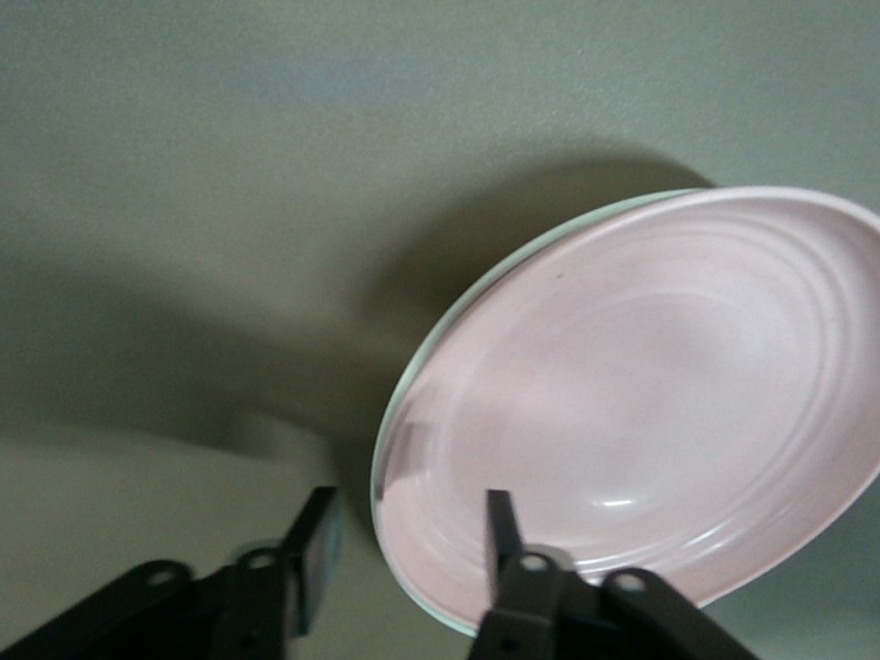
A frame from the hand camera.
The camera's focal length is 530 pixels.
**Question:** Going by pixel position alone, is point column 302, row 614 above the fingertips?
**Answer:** no

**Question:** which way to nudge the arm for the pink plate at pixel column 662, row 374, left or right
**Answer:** right

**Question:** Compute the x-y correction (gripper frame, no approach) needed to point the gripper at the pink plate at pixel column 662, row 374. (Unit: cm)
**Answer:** right by 9 and up by 5

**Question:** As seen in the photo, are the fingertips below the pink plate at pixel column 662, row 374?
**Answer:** yes

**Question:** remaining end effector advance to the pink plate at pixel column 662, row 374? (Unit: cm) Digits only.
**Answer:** 3

